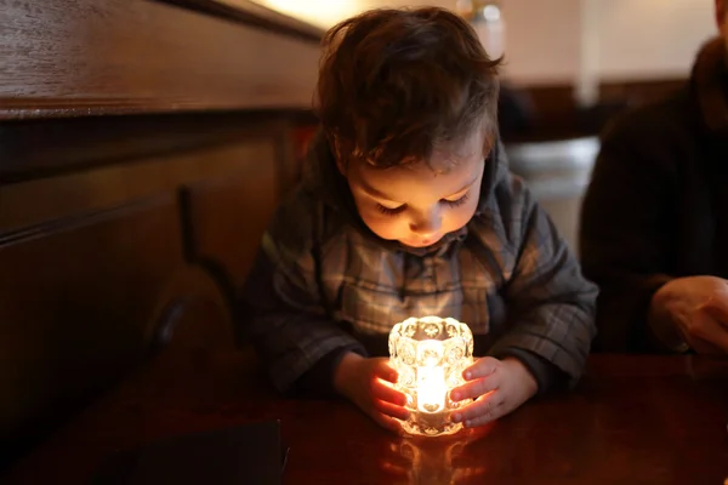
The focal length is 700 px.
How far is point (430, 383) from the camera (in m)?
0.646
